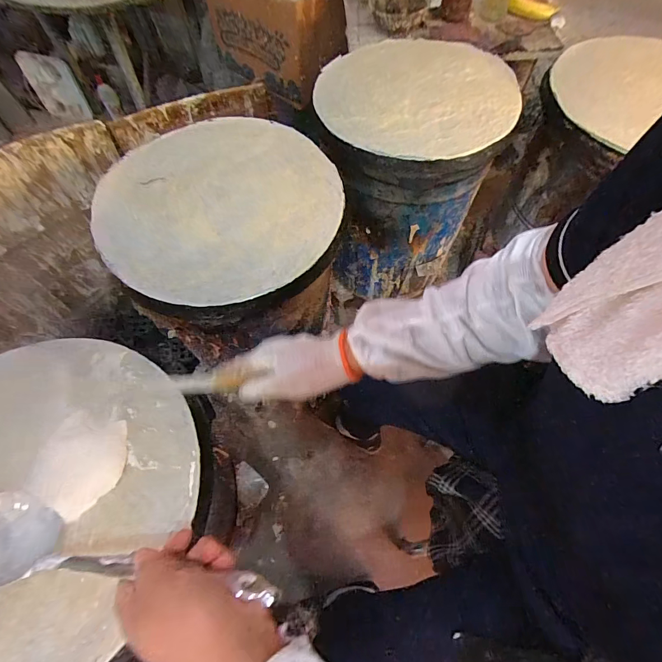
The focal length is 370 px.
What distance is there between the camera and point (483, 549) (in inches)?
20.68

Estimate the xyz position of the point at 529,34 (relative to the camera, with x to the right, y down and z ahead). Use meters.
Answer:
(0.500, -0.747, 0.943)

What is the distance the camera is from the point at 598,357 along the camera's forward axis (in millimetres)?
216

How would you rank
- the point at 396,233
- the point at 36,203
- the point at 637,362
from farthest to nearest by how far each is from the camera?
the point at 36,203
the point at 396,233
the point at 637,362

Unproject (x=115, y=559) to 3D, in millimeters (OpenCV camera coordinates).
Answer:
(-180, 191, 312)

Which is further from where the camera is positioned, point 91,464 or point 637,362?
point 91,464

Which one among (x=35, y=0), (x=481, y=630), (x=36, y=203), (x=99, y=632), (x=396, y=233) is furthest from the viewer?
(x=35, y=0)

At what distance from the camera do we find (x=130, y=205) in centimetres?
59.3

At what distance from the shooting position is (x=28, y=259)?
989 mm

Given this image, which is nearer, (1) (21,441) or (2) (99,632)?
(2) (99,632)

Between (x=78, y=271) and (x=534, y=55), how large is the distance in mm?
1362

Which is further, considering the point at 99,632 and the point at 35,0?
the point at 35,0

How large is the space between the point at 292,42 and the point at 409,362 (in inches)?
45.44

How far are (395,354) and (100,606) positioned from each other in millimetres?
395

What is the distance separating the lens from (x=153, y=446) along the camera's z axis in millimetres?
449

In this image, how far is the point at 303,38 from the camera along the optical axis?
3.597ft

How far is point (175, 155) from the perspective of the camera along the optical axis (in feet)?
2.081

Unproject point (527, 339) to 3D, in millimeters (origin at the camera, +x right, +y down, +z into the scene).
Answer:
(197, 9, 375)

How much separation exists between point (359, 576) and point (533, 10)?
1550 millimetres

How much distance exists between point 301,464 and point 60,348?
2.392ft

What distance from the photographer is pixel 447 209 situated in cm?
78.7

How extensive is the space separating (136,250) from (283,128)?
0.339 metres

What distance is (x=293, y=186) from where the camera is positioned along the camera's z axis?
2.028 ft
